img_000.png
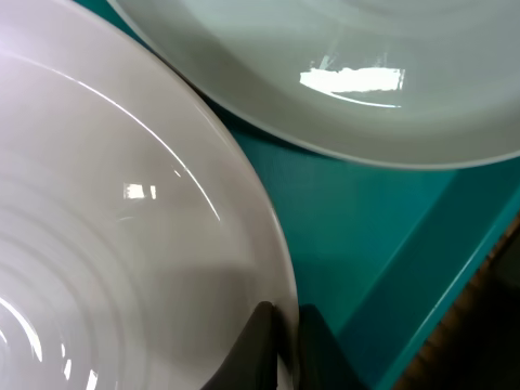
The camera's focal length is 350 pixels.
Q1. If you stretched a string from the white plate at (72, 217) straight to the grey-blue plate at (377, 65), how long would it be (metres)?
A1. 0.092 m

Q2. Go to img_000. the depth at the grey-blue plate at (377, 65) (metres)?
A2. 0.097 m

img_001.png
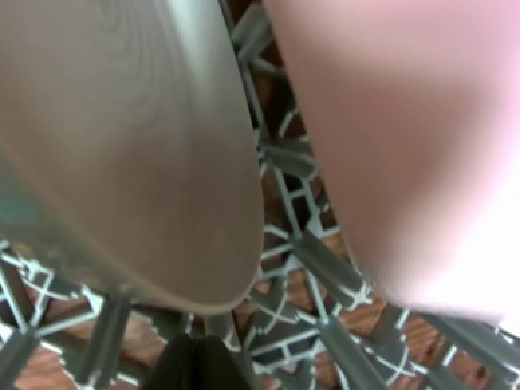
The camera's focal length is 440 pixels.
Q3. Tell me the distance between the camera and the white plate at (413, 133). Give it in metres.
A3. 0.108 m

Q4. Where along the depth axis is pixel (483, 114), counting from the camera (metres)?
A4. 0.110 m

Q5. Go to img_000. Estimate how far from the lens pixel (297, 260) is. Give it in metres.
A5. 0.105 m

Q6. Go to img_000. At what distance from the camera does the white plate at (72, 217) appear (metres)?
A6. 0.093 m

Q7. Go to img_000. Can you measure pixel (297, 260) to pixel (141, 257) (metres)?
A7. 0.044 m

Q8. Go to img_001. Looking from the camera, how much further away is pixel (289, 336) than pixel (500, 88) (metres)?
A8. 0.138 m

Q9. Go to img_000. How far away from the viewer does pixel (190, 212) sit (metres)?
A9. 0.095 m

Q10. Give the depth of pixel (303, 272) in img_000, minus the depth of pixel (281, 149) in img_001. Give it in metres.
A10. -0.115 m

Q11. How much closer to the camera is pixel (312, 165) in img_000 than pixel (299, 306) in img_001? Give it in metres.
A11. 0.146 m

